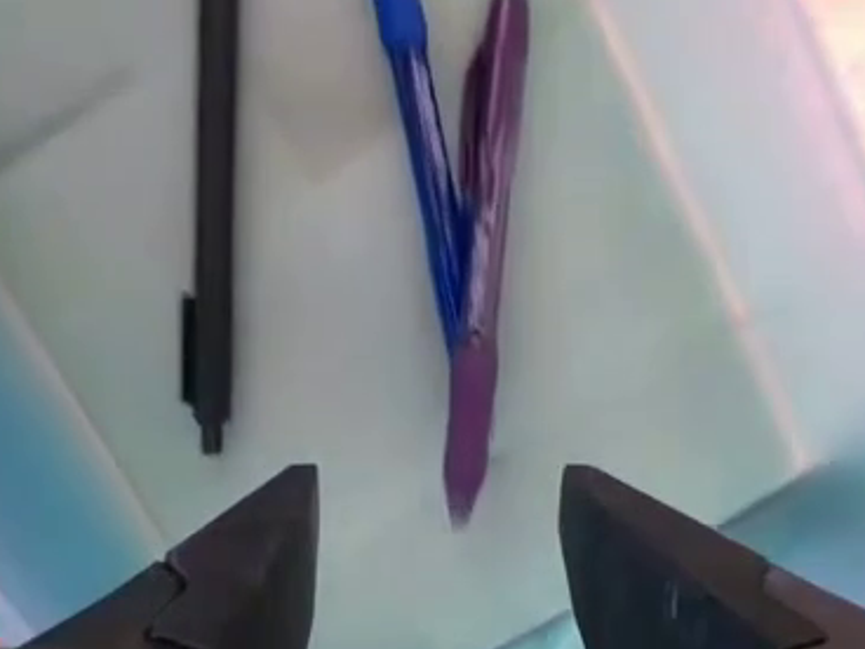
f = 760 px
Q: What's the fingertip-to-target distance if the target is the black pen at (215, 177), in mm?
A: 122 millimeters
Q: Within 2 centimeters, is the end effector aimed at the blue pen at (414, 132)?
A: No
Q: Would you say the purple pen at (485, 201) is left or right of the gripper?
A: Right
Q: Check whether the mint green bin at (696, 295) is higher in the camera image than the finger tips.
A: Yes
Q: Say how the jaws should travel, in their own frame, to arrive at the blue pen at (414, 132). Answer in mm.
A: 3 millimeters to the left; 46 millimeters up; 103 millimeters forward
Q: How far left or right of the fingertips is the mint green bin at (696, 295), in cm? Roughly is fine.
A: 7 centimeters to the right
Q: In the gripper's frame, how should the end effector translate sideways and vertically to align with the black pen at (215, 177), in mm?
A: 54 millimeters to the left; 35 millimeters up
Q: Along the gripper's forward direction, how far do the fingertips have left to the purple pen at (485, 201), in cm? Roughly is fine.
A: 10 centimeters
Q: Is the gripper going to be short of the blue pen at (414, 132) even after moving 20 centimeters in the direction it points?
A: No
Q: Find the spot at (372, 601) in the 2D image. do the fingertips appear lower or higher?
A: Higher
